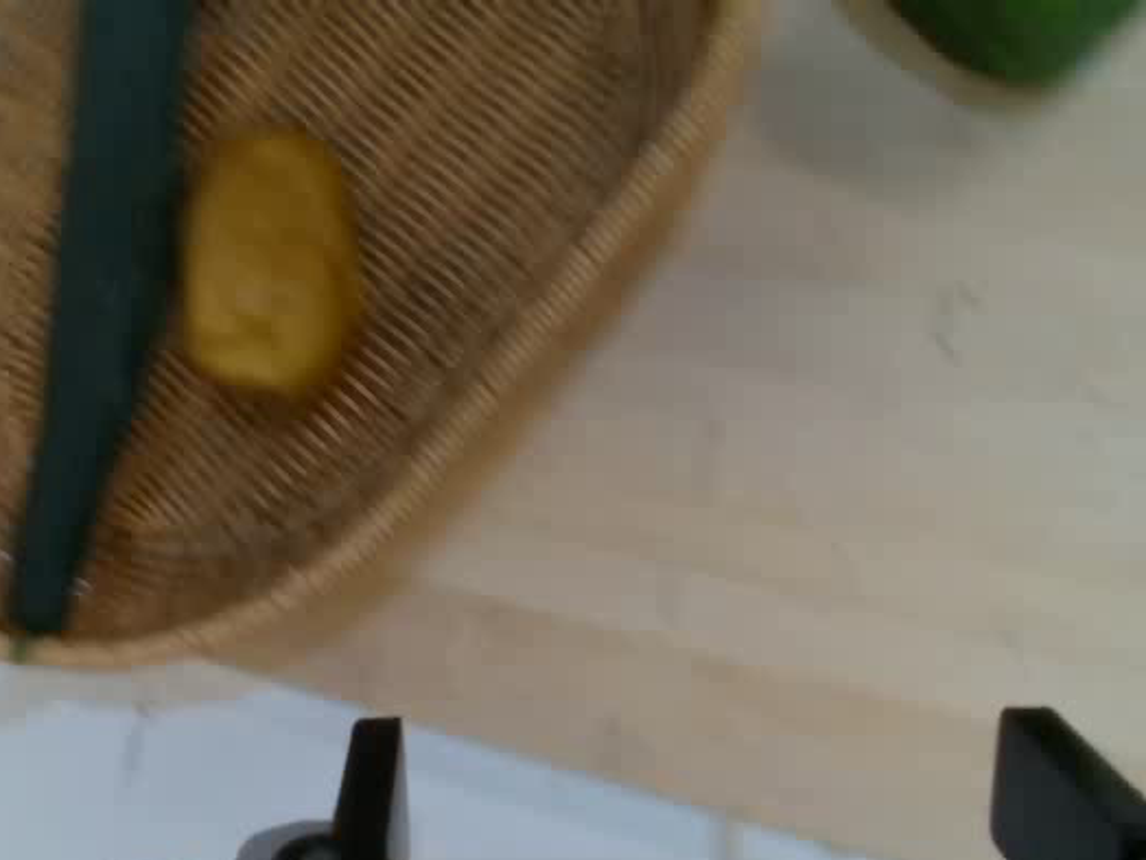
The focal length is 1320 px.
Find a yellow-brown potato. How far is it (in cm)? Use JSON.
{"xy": [274, 283], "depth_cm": 39.8}
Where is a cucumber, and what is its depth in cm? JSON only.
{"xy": [119, 252], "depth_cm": 38.8}
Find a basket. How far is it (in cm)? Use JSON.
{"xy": [521, 141], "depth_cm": 45.1}
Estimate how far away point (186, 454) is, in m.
0.452
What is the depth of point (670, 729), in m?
0.408
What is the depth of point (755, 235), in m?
0.434
